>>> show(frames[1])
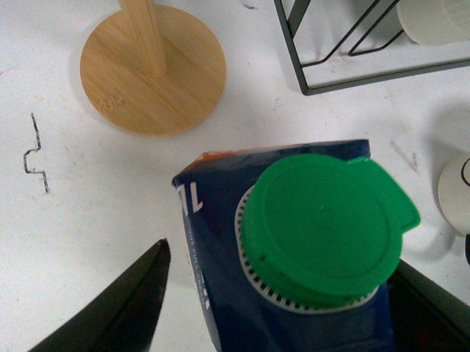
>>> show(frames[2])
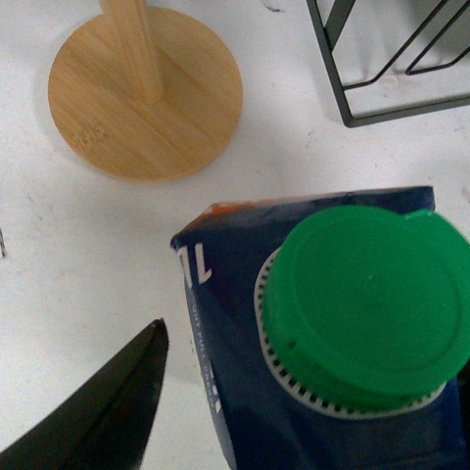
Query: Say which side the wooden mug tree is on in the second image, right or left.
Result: left
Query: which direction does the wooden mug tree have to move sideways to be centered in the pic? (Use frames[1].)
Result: right
